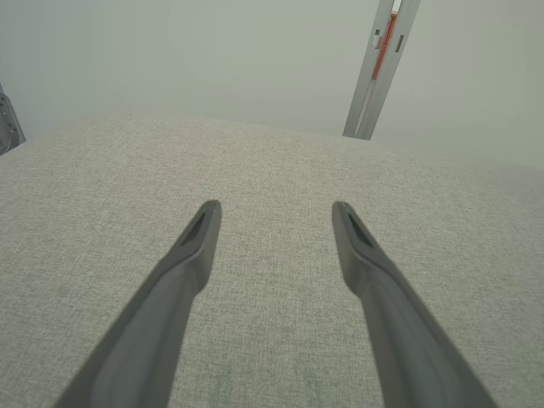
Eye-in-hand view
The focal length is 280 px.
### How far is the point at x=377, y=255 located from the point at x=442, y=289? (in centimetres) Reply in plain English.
Taking depth into account, the point at x=377, y=255 and the point at x=442, y=289 are 17.7 centimeters apart.

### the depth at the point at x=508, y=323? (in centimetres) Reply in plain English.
The distance between the lens and the point at x=508, y=323 is 19.9 centimeters.

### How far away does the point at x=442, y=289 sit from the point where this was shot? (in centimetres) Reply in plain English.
The distance between the camera and the point at x=442, y=289 comes out to 21.4 centimeters.

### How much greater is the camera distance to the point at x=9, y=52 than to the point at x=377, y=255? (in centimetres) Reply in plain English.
From the viewpoint, the point at x=9, y=52 is farther than the point at x=377, y=255 by approximately 59.2 centimeters.

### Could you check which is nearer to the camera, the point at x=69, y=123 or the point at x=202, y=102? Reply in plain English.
Of the two, the point at x=69, y=123 and the point at x=202, y=102, the one nearest the camera is the point at x=69, y=123.

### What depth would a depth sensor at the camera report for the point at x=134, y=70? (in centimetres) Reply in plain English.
Relative to the camera, the point at x=134, y=70 sits at a depth of 68.8 centimeters.

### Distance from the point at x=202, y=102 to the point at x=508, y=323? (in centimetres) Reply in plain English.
In the real scene, the point at x=508, y=323 and the point at x=202, y=102 are separated by 73.2 centimeters, point to point.

